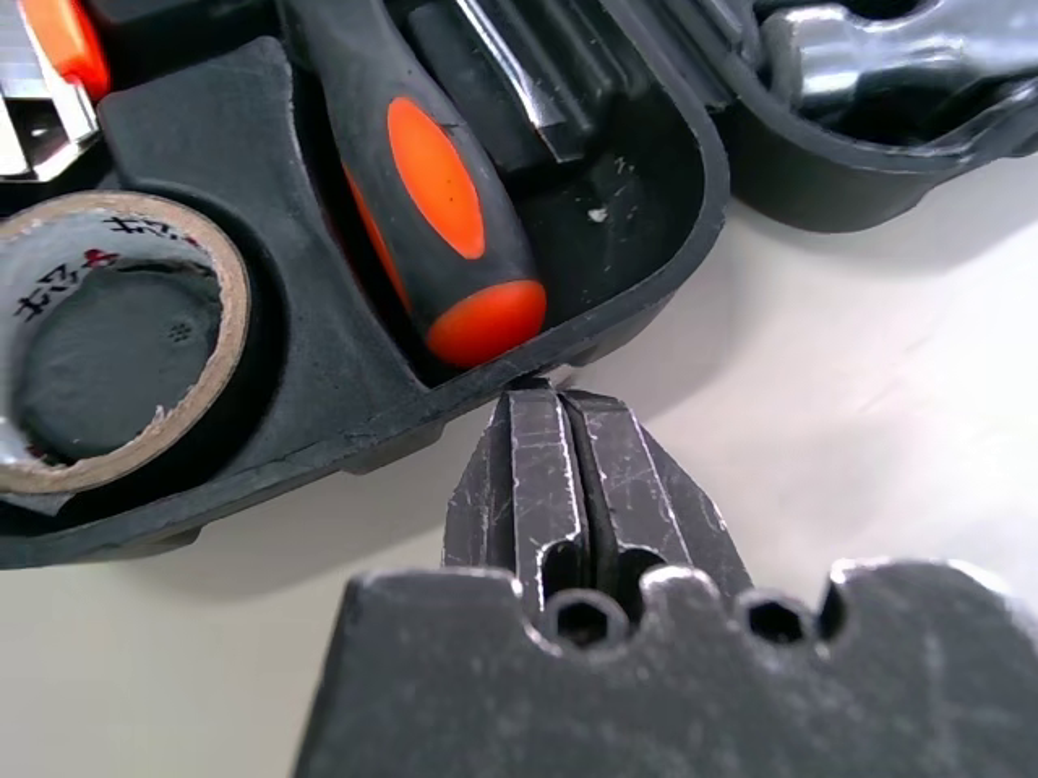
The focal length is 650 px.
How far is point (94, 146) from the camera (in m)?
0.134
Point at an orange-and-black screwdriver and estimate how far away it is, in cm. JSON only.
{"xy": [441, 222], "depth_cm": 11.6}
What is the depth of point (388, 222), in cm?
11.9
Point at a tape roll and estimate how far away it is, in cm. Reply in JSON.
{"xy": [70, 235], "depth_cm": 12.4}
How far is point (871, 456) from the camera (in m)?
0.129
